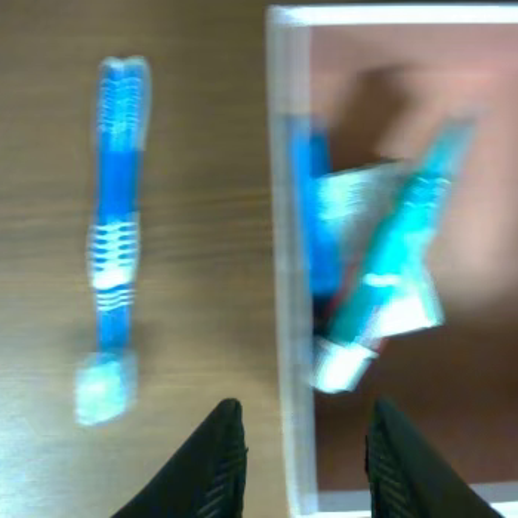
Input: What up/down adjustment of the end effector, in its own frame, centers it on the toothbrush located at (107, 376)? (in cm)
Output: 10.3 cm down
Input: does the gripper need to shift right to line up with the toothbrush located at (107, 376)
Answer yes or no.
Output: no
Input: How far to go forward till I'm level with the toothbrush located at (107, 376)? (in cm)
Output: 13.3 cm
